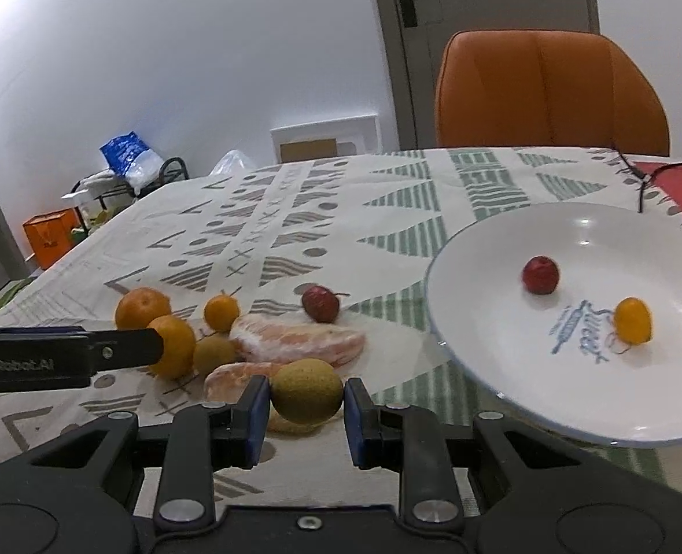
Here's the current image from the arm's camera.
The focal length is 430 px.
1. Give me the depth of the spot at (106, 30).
About 157.0 centimetres.
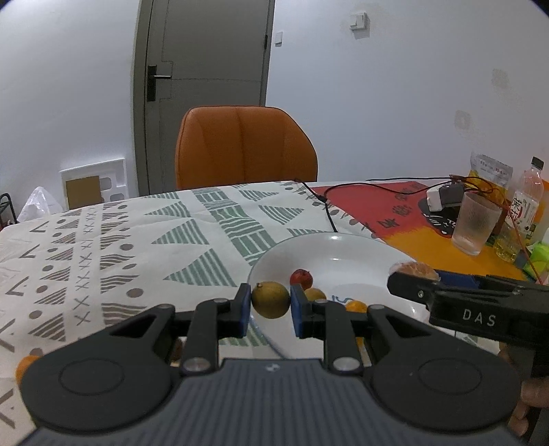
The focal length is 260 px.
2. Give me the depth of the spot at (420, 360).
About 5.5 centimetres.
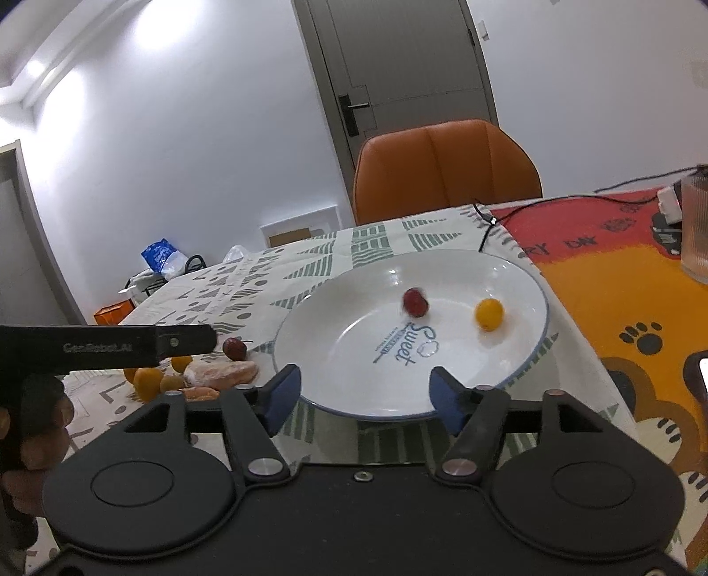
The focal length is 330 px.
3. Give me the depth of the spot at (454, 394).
About 9.7 centimetres.
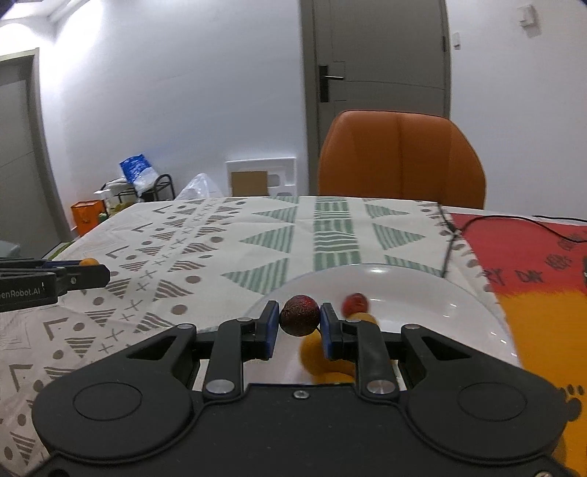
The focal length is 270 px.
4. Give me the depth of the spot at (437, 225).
About 37.9 centimetres.
